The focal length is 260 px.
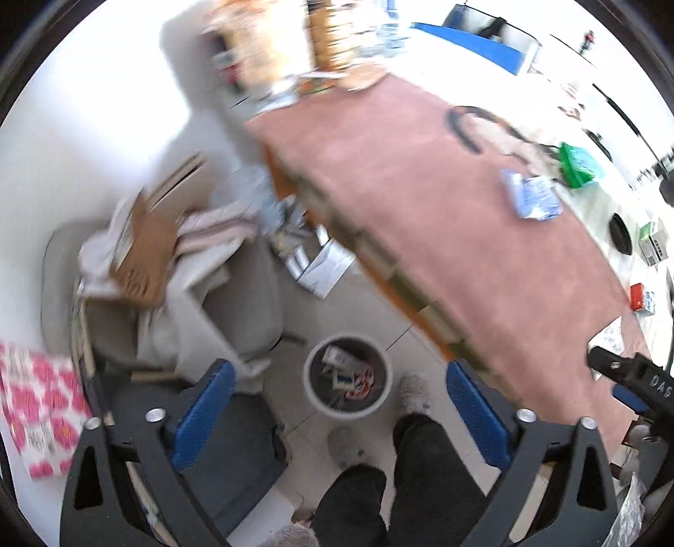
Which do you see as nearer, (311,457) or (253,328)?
(253,328)

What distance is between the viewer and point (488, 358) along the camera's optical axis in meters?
0.252

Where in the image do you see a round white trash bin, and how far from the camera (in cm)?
(314, 391), 68.2 cm

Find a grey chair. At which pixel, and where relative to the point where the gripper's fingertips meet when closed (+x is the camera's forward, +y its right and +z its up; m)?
[236, 303], offset (0.448, -0.241, -0.012)

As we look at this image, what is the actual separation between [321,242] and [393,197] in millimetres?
726

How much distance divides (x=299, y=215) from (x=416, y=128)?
0.682 m

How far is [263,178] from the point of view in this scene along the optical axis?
64.2 centimetres

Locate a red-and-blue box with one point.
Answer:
(643,298)

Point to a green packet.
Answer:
[578, 165]

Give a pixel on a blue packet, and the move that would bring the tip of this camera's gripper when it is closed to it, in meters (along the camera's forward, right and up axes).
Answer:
(532,199), offset (0.139, 0.269, 0.152)

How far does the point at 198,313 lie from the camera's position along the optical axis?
0.444m

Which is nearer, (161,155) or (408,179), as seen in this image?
(408,179)

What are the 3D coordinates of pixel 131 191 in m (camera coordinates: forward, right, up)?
(0.480, -0.542, 0.242)

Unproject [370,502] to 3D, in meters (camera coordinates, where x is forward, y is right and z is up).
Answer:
(0.453, 0.078, -0.527)

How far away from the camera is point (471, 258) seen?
10.93 inches

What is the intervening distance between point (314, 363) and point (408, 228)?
0.538 m

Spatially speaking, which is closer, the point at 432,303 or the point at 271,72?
the point at 432,303

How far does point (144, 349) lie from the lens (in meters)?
0.467

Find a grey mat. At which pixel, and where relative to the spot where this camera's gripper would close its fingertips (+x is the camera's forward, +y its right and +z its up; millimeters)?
(236,446), offset (443, -283, -419)

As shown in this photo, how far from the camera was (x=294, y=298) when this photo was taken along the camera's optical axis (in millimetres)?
1012

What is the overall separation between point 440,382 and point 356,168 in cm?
85.4

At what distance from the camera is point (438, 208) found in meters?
0.298

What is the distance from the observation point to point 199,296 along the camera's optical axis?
1.800 ft
